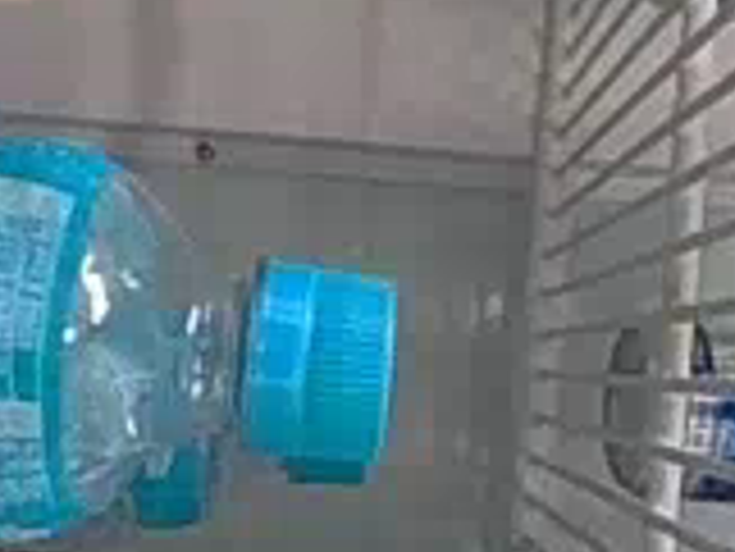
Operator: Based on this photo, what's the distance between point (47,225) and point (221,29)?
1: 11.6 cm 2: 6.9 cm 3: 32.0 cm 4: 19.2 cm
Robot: 3
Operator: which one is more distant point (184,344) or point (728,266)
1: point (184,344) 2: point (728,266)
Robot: 2
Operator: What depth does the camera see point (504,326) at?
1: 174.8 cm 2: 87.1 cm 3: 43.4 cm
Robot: 3
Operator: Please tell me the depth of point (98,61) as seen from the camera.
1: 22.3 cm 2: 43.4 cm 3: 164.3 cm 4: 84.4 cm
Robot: 2
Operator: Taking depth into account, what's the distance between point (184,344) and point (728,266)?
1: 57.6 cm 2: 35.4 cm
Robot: 2
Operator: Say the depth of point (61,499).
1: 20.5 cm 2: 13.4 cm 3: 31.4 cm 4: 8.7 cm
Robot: 2
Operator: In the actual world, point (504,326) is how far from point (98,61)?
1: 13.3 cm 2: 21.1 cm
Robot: 2
